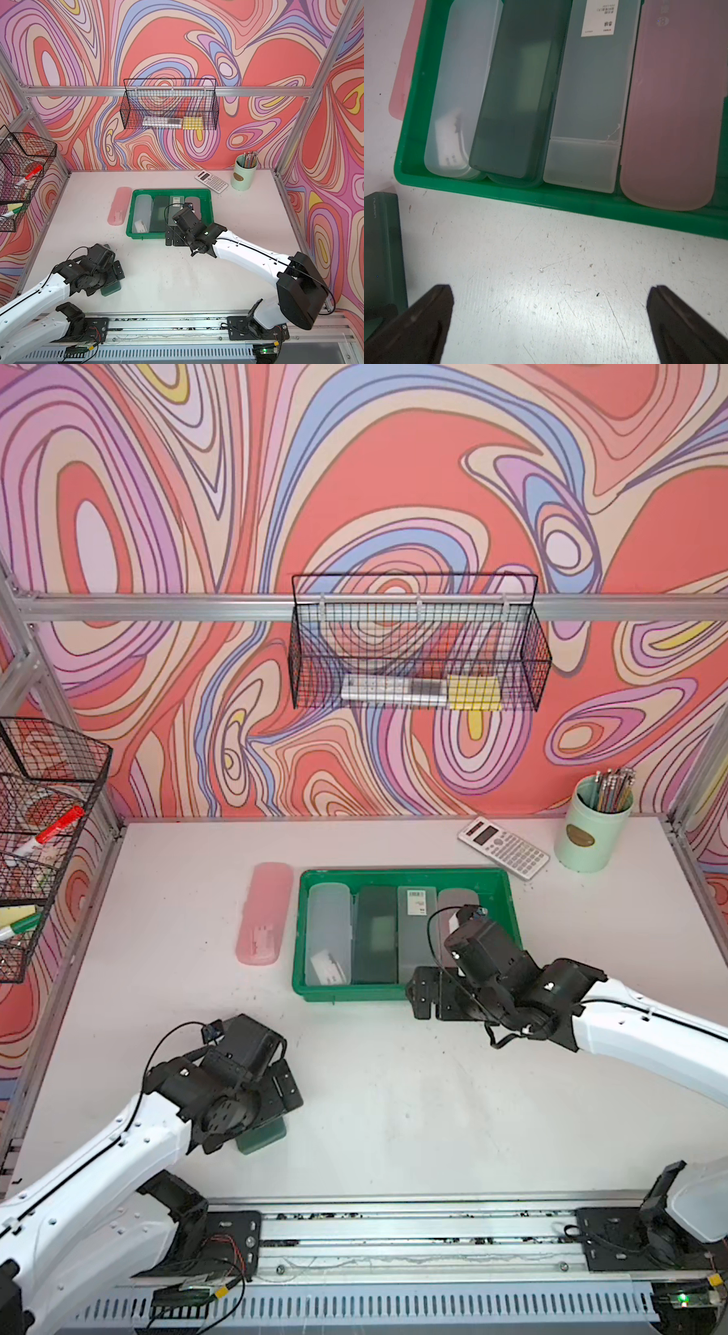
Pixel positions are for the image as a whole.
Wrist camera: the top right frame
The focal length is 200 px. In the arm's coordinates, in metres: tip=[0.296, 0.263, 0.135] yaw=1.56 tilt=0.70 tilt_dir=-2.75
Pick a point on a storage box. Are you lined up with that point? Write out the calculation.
Storage box: pixel (556, 201)
Spot straight below the gripper: (594, 254)
Offset right in the picture ≈ -0.023 m
Offset up in the picture ≈ 0.048 m
Picture right, in the arm's axes = (cos(yaw), sin(yaw)) = (cos(1.56), sin(1.56)) = (0.011, 1.000)
Picture up, in the arm's axes = (-sin(yaw), cos(yaw)) = (-1.000, 0.011)
Move = offset right × picture right + offset up × picture up = -0.023 × (0.011, 1.000) + 0.048 × (-1.000, 0.011) = (-0.048, -0.022) m
Goal = tip + move = (0.296, 0.263) + (-0.048, -0.022) = (0.248, 0.241) m
Length of the move = √((-0.048)² + (-0.022)²) = 0.053 m
Lined up (within 0.02 m)? 0.053 ≥ 0.02, so no
